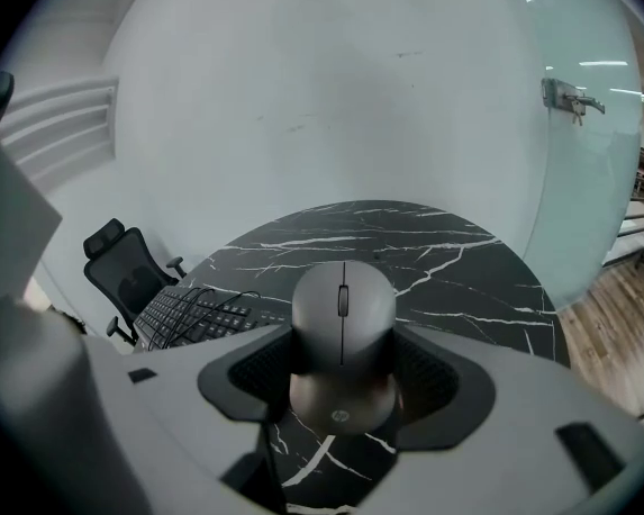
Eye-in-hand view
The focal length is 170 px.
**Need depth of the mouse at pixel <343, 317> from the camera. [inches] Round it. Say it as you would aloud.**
Four inches

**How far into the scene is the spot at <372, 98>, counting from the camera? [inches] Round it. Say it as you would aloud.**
Thirteen inches

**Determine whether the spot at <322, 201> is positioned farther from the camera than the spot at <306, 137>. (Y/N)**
Y

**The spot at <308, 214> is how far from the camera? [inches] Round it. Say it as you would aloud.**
Twenty-two inches

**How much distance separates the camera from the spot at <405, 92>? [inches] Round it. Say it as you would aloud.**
Twelve inches

